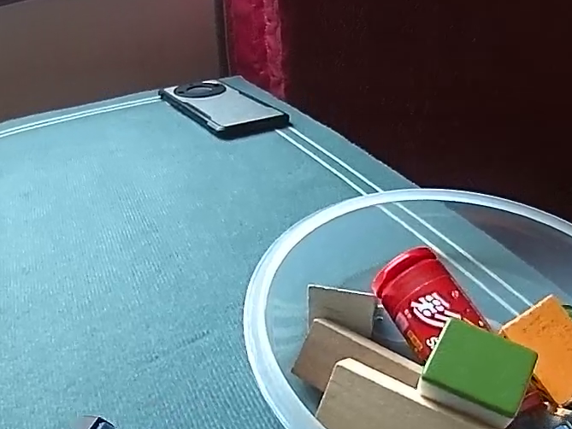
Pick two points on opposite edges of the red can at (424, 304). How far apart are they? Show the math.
Actual span ≈ 3.3 cm
Opposite edges: (396, 324), (456, 283)
Span in the image = √((456 - 396)² + (324 - 283)²) = 73 px
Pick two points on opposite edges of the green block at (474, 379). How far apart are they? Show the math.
Actual span ≈ 3.1 cm
Opposite edges: (462, 410), (493, 333)
Span in the image = √((493 - 462)² + (410 - 333)²) = 83 px
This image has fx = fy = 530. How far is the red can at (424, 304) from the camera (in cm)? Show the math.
Depth = focal length · actual span / span in the image = 530 · 3.3 / 73 = 24.0 cm
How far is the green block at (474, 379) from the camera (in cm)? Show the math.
Depth = focal length · actual span / span in the image = 530 · 3.1 / 83 = 19.8 cm
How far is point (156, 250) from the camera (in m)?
0.313
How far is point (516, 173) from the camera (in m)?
0.850
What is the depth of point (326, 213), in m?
0.293
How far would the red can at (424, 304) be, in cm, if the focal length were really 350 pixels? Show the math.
Depth = focal length · actual span / span in the image = 350 · 3.3 / 73 = 15.8 cm
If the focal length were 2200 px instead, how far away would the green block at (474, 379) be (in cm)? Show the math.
Depth = focal length · actual span / span in the image = 2200 · 3.1 / 83 = 82.2 cm
